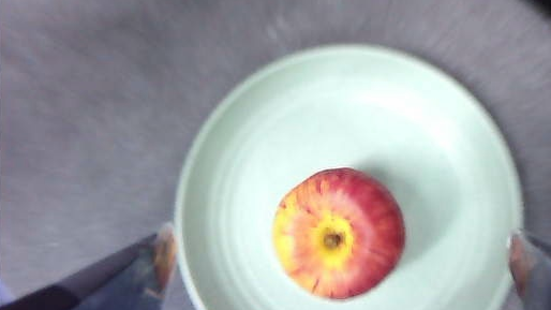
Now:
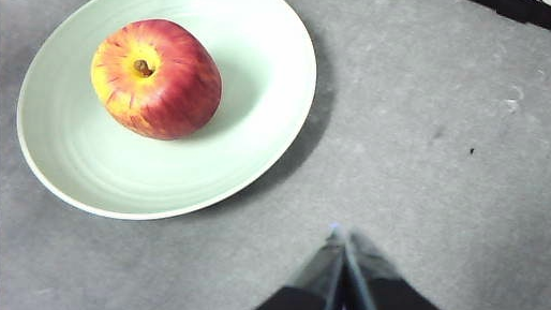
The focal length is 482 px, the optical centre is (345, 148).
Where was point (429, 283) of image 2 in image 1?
out of view
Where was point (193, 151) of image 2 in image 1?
hidden
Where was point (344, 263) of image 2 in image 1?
on the gripper
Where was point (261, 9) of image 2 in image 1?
[460, 124]
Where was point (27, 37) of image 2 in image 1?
[180, 75]
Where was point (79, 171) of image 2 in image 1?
[234, 290]
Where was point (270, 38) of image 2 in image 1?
[463, 162]
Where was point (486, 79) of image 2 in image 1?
out of view
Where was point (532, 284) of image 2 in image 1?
out of view
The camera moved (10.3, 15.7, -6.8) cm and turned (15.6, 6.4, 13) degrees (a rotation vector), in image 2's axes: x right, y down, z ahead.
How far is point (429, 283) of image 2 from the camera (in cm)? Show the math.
In image 1: out of view, so can't triangulate
Estimated depth ≈ 28.6 cm
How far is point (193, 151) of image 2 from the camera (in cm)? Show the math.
In image 1: hidden, so can't triangulate
Estimated depth ≈ 32.3 cm
